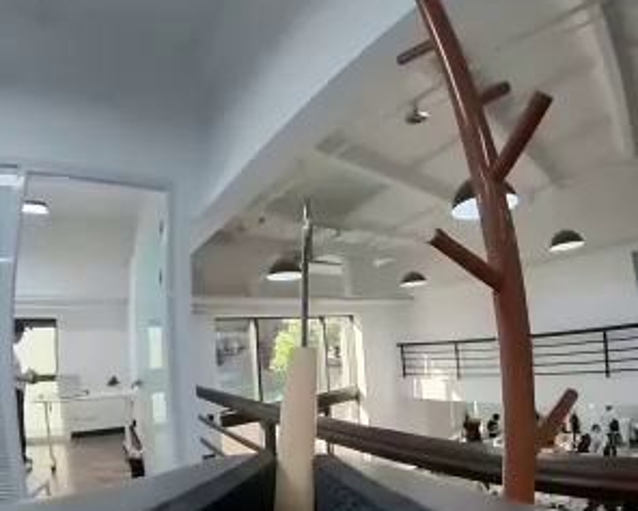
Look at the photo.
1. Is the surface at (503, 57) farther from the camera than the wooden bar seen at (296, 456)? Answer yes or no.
Yes
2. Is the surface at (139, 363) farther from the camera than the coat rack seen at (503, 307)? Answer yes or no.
Yes
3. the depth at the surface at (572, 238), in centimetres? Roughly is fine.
About 430 cm
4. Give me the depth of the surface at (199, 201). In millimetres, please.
About 2228 mm
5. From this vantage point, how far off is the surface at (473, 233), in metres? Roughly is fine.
About 5.82 m
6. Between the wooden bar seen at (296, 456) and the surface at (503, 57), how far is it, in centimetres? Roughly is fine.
About 397 cm
